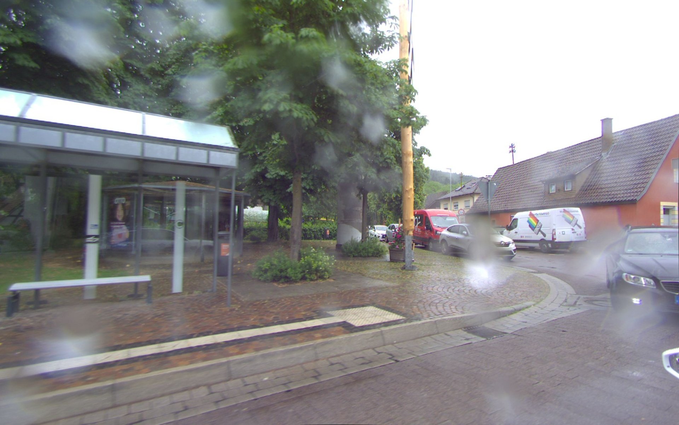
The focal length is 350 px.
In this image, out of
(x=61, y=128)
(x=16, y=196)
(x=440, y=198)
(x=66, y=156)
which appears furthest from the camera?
(x=440, y=198)

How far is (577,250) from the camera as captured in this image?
1887 cm

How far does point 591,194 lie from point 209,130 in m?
24.9

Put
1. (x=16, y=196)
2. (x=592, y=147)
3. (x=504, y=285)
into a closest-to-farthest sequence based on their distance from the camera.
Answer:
(x=504, y=285) → (x=16, y=196) → (x=592, y=147)

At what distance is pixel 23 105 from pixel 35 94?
54 cm

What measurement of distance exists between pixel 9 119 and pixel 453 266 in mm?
10558

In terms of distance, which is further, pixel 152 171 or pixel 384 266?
pixel 384 266

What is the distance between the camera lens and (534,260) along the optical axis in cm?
1413

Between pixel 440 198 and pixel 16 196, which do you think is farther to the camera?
pixel 440 198

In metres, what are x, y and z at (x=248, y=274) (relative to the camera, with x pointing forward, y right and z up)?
(8.99, -2.42, -1.48)

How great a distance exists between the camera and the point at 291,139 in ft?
27.1

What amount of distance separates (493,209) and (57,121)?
3357 cm

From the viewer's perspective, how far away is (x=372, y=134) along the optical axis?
329 inches

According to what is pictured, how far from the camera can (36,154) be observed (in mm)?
5626

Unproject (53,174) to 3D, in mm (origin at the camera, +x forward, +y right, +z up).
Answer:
(14492, -11995, 1626)

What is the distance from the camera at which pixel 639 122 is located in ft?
76.2

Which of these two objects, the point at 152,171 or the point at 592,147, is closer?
the point at 152,171

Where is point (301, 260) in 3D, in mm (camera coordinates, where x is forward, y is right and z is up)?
(8408, -983, -1045)

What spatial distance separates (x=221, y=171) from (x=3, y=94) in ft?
10.4

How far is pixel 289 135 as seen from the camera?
875cm

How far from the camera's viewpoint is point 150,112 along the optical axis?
19.1 ft

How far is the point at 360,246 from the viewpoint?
14442mm

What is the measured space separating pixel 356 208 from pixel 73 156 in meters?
12.9
